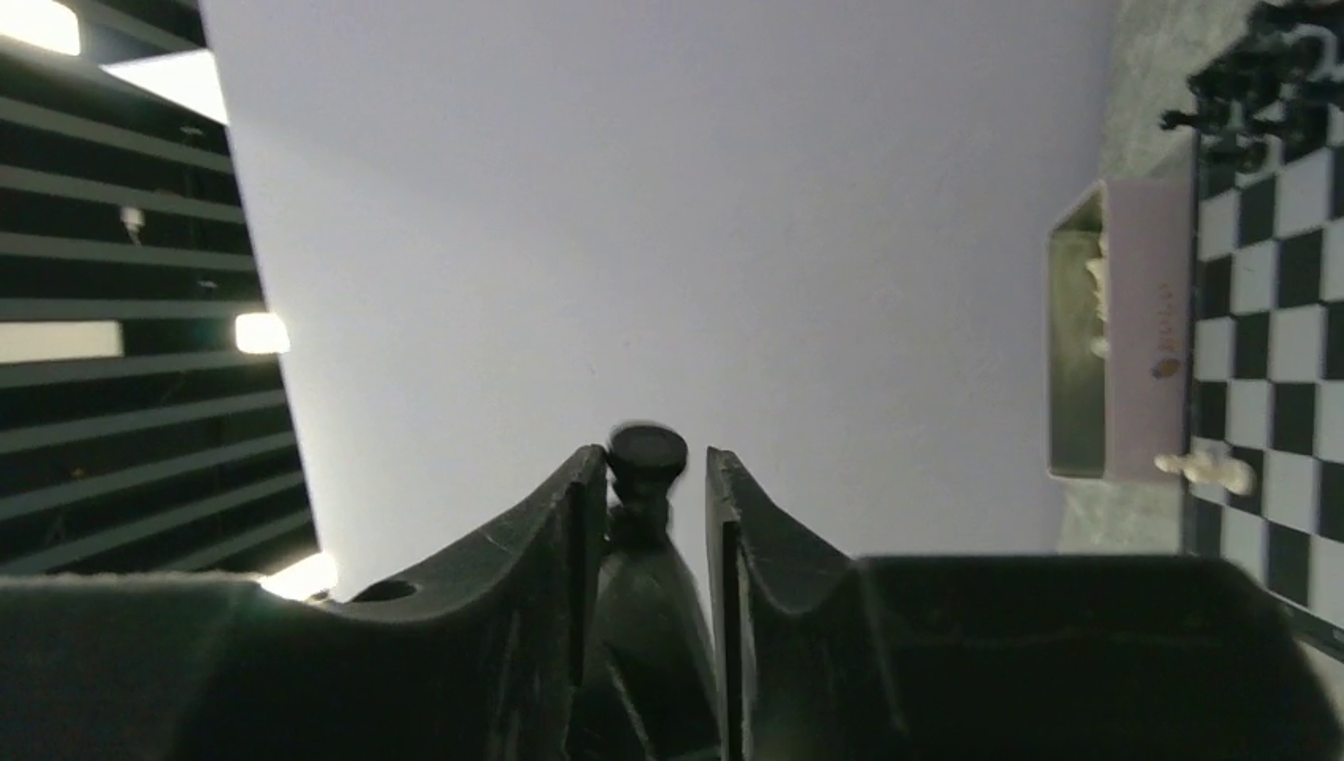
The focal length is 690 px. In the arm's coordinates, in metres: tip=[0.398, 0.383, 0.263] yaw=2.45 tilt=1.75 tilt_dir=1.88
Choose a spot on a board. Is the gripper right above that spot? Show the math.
Board: pixel (1267, 257)
Where the gripper would land: (657, 463)
Offset right in the image ~ 0.239 m
Offset up in the image ~ -0.018 m (as if seen from straight overhead; perspective puts the point's pixel above the landing spot)
Image right, in the arm's axes = (cos(yaw), sin(yaw)) = (cos(2.45), sin(2.45)) = (-0.770, 0.638)
Image up, in the arm's axes = (-sin(yaw), cos(yaw)) = (-0.638, -0.770)
Move = offset right * image right + offset up * image up = 0.239 * (-0.770, 0.638) + (-0.018) * (-0.638, -0.770) = (-0.173, 0.166) m
New position = tip + move = (0.398, 0.383) + (-0.173, 0.166) = (0.225, 0.549) m
Length of the move = sqrt((-0.173)**2 + 0.166**2) = 0.240 m
Lined up (within 0.02 m)? 0.240 >= 0.02, so no
